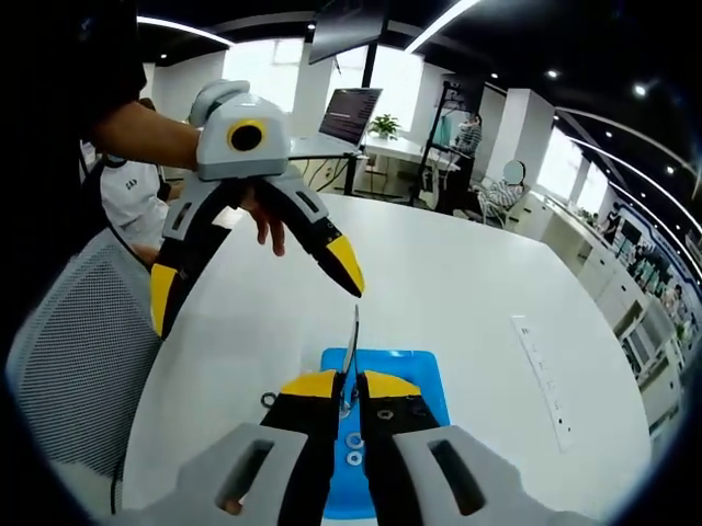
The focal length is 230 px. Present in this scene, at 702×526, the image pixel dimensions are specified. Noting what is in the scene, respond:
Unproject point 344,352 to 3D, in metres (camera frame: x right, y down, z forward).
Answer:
(-0.008, 0.084, 0.222)

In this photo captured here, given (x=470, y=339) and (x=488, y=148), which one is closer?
(x=470, y=339)

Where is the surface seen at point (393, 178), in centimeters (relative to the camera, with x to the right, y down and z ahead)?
(50.6, -112.6, 271.7)

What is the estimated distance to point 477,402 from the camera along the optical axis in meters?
0.236

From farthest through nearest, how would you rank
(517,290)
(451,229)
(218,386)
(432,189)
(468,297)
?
1. (432,189)
2. (451,229)
3. (517,290)
4. (468,297)
5. (218,386)

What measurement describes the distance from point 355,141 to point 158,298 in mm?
747

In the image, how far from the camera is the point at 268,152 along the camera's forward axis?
6.16 inches

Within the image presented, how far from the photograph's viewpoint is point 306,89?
3.057 meters

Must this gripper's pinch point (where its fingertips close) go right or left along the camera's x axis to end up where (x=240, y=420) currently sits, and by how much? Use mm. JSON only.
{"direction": "left", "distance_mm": 120}

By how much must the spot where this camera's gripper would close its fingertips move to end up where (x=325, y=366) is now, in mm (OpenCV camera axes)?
(-30, 33, 82)

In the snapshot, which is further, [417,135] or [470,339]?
[417,135]

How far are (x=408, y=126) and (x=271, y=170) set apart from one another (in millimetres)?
4229

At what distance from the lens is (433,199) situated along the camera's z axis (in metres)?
2.171

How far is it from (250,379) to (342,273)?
16.8cm

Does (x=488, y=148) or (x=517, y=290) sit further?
(x=488, y=148)

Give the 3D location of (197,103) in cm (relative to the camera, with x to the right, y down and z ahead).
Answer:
(-11.9, -12.7, 11.4)

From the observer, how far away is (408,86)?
302.5cm

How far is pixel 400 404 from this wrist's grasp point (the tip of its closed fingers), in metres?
0.053

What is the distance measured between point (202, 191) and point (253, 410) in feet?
0.710

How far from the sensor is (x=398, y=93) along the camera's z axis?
313.2cm

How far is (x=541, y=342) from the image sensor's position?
33.0 centimetres

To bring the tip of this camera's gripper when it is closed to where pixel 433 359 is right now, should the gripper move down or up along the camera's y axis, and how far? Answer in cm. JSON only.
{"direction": "down", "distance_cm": 3.7}

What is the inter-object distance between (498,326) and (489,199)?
6.428 feet

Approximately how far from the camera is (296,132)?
355.7 centimetres

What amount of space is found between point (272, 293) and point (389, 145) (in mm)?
2287

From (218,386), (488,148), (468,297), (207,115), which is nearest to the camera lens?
(207,115)

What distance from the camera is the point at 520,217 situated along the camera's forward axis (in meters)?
3.169
